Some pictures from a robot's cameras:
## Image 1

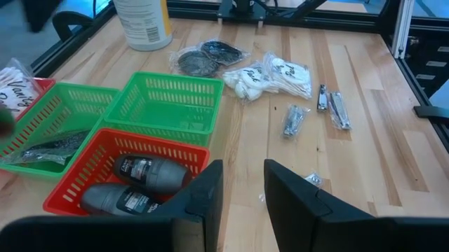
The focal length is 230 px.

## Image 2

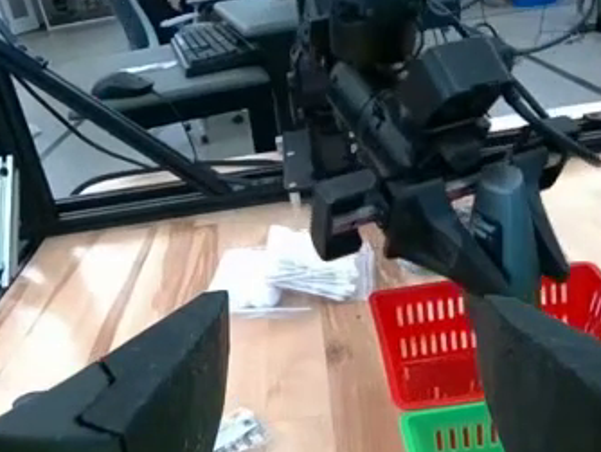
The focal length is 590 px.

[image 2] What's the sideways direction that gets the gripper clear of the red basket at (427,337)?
left
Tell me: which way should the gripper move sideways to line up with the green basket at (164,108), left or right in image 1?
left
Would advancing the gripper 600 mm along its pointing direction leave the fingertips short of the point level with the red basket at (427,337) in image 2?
No.
